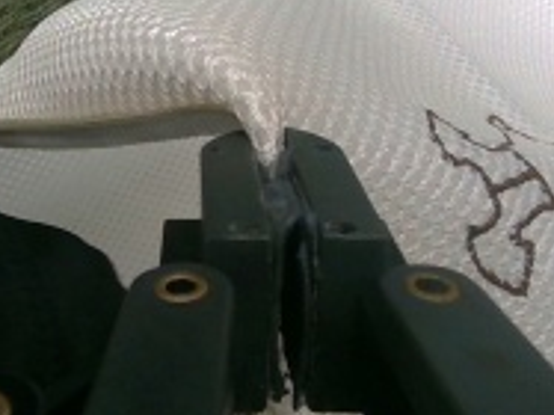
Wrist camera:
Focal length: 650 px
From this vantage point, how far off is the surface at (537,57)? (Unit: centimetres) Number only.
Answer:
32.1
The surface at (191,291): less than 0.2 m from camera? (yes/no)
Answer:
yes
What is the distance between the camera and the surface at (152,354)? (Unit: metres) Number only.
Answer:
0.061
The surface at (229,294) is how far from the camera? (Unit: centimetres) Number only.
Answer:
7.0
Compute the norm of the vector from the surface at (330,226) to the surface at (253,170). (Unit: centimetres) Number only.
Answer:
2.2
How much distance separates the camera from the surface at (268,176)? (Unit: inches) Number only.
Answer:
4.2
